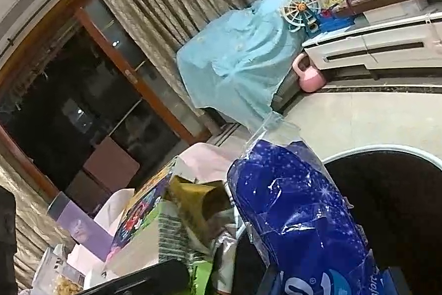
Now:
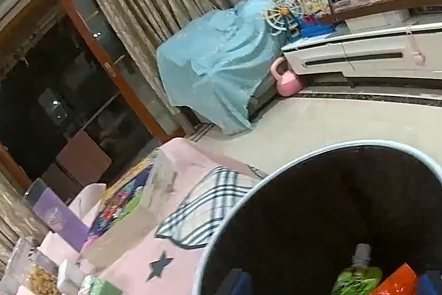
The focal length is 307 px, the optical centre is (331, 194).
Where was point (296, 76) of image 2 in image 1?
[319, 71]
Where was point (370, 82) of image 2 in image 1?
[393, 74]
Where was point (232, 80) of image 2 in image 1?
[255, 79]
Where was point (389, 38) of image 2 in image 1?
[409, 28]
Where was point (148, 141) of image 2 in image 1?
[175, 144]
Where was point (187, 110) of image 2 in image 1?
[212, 111]
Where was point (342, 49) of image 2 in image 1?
[362, 42]
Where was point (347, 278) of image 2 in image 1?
hidden
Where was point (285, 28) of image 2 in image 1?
[304, 23]
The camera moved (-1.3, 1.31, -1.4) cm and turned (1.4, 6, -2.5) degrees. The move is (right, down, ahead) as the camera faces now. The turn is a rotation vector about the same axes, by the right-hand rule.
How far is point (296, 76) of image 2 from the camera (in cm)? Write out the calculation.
In image 1: (319, 71)
Lens distortion: too large to triangulate
Depth by eye ≈ 187.7 cm
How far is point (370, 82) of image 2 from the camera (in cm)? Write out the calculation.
In image 1: (393, 74)
Lens distortion: too large to triangulate
Depth by eye ≈ 149.9 cm
